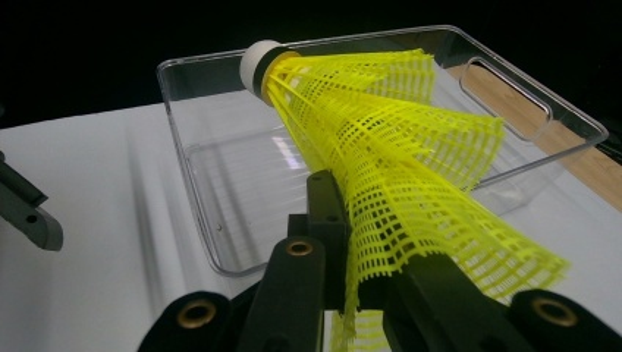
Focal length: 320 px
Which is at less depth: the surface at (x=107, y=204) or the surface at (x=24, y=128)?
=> The surface at (x=107, y=204).
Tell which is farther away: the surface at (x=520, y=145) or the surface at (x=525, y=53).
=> The surface at (x=525, y=53).
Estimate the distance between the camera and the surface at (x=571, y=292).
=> 8.4 inches.
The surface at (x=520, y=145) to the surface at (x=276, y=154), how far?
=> 9.5 inches.
